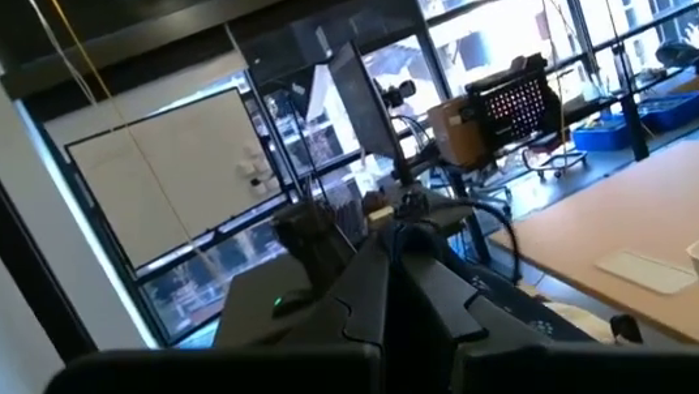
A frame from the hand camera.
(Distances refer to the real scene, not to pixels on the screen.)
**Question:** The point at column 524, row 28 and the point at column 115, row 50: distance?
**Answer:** 3211 millimetres.

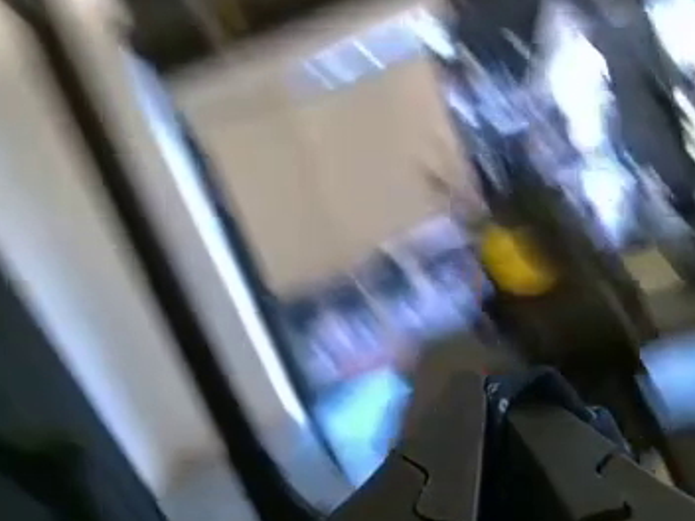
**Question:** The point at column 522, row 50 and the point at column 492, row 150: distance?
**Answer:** 500 millimetres.

